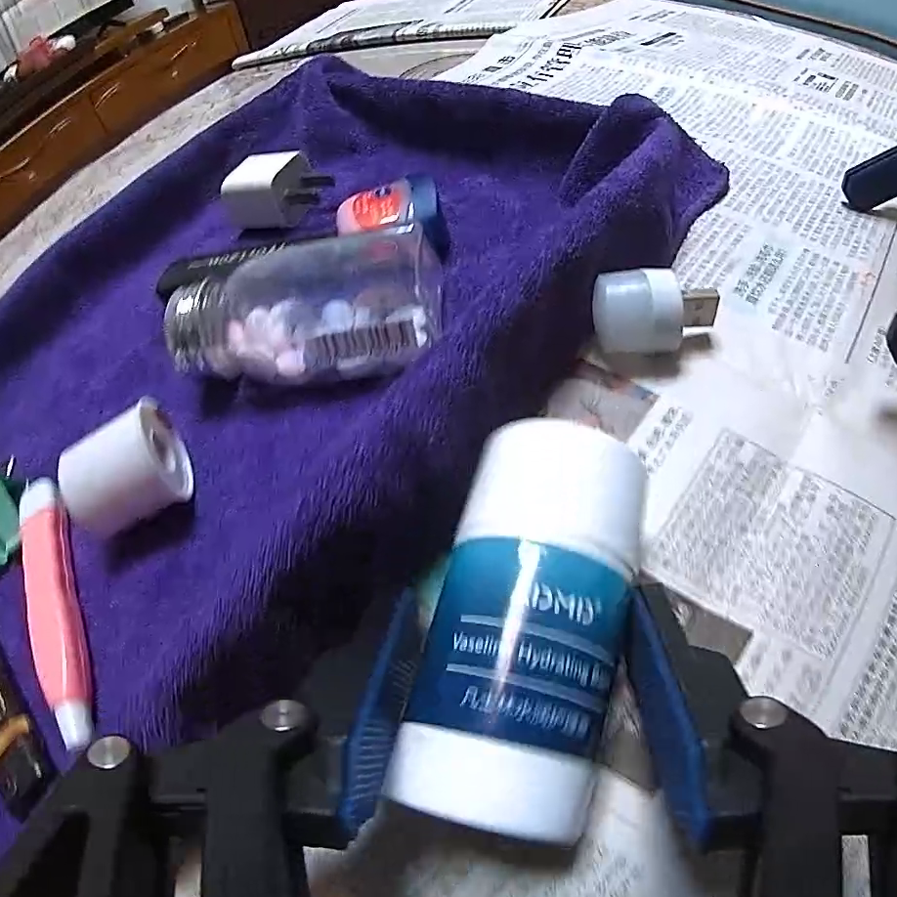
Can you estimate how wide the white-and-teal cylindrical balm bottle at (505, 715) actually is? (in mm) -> 33
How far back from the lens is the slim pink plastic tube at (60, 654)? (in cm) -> 11.4
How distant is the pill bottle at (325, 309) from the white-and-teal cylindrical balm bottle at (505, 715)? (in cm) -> 11.5
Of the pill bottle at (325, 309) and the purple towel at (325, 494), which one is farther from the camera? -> pill bottle
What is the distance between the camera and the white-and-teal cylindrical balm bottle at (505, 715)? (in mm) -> 85
